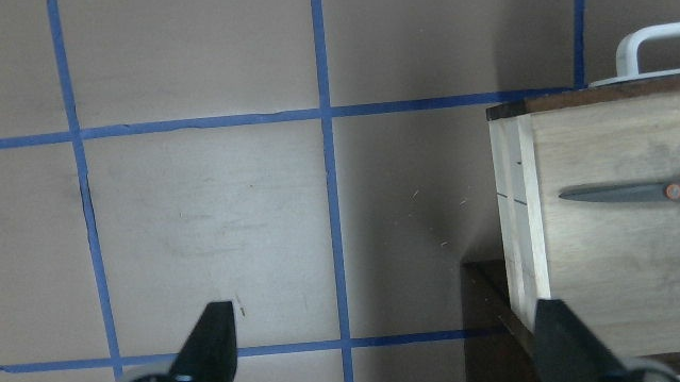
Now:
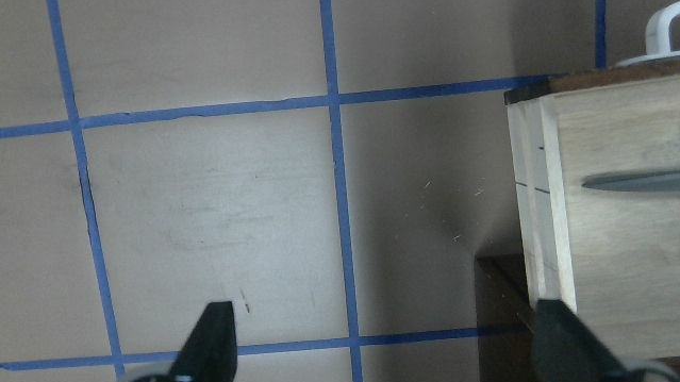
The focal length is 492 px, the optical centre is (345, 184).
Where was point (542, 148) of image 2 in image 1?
[519, 163]
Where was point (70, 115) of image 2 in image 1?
[71, 126]
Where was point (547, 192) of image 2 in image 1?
[524, 203]
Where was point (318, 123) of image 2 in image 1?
[311, 135]
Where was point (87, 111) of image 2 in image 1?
[88, 122]
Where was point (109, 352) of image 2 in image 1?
[107, 355]
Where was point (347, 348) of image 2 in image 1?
[339, 350]
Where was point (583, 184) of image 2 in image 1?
[560, 195]
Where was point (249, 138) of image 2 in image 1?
[245, 149]
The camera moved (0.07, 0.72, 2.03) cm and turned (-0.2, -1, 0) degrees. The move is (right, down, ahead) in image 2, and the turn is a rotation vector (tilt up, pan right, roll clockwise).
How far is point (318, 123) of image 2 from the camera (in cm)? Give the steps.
Match in image 1: (311, 135)
Lens distortion: small
Corrected for the turn = (311, 135) rotated by (0.2, 1, 0) degrees = (320, 133)
Shift in y = 133 - 123 = 10 px
Pixels from centre = 133 - 184 = -51 px
Depth = (focal length * move down - pixels from centre * move ahead) / shift = (492 * 0.72 - (-51) * 2.03) / 10 = (354.24 - (-103.53)) / 10 = 457.77 / 10 = 45.8 cm
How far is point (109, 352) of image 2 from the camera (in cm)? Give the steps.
Match in image 1: (107, 355)
Lens distortion: small
Corrected for the turn = (107, 355) rotated by (0.2, 1, 0) degrees = (118, 352)
Shift in x = 118 - 109 = 9 px, too small to triangulate
Depth by eye: about 48.4 cm
